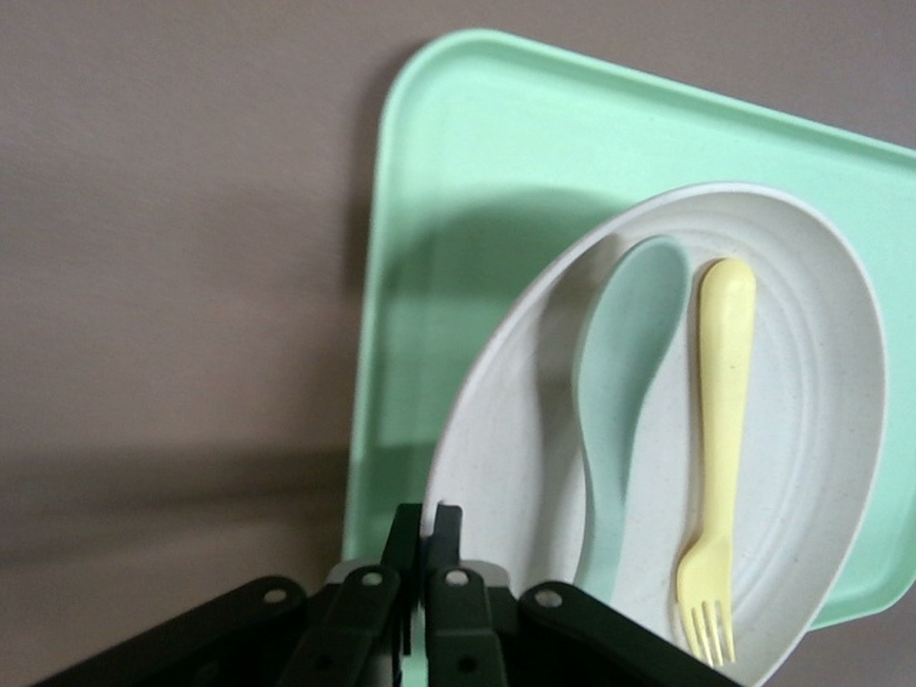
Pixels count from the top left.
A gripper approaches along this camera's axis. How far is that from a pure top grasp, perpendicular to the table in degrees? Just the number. 25
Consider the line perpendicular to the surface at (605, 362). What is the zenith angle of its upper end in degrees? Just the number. 5
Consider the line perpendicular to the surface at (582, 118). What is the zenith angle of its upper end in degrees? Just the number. 2
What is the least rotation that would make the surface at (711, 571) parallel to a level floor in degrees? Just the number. 12
